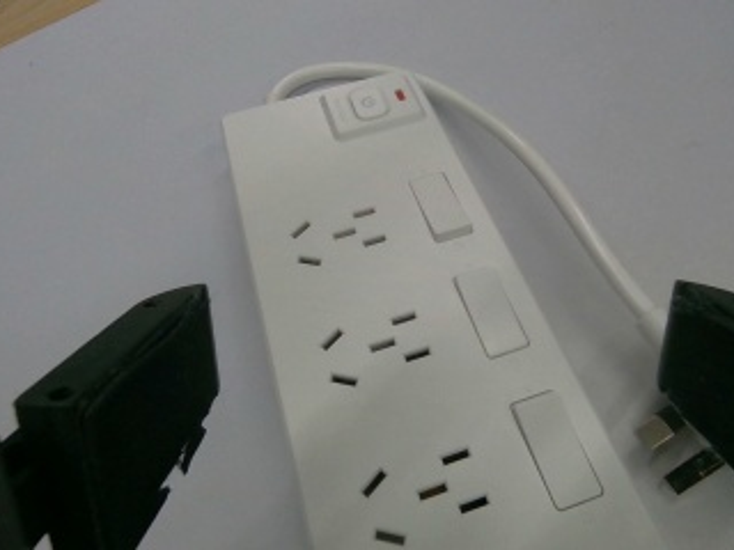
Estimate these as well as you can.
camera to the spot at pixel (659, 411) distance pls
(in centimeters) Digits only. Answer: 14.7
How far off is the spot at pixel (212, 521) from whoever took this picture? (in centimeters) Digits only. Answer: 15.5
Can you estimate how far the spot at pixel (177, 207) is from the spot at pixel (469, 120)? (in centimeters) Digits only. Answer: 13.8
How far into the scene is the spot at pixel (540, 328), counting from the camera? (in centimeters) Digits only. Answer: 15.3
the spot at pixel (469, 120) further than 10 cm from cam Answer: Yep
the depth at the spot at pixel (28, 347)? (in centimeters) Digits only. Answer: 19.1
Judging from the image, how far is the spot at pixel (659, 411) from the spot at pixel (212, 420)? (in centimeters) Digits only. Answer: 14.3
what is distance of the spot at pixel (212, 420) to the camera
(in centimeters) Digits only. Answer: 17.1
